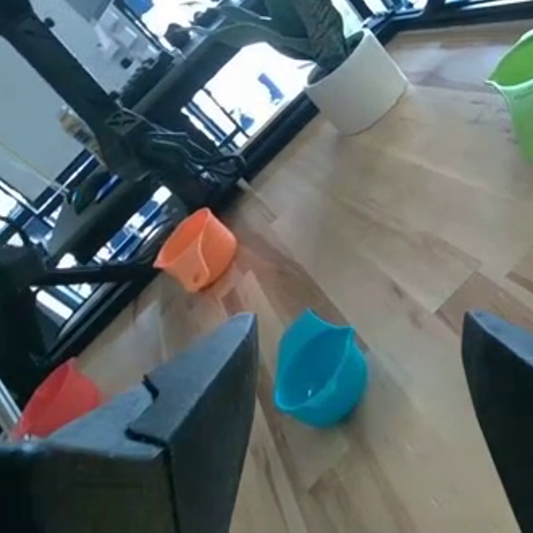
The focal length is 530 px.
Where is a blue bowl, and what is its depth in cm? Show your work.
Location: (304, 380)
Opposite edges: (299, 420), (338, 326)
Size in the image = √((338 - 299)² + (420 - 326)²) = 102 px
Real size ≈ 6.1 cm
Depth = focal length × real size / size in the image = 530 × 6.1 / 102 = 31.7 cm
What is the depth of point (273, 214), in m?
0.609
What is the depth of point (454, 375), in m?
0.281
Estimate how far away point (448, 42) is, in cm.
59.9
